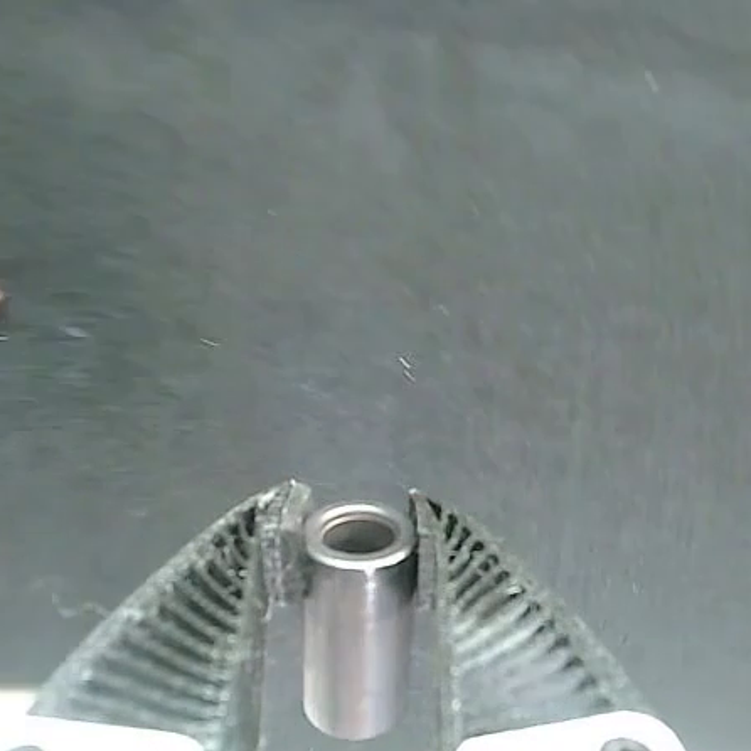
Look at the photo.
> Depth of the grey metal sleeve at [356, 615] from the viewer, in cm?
11.7 cm
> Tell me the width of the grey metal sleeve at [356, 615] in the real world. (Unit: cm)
1.7 cm
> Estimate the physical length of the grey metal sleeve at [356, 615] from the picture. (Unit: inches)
1.5 in
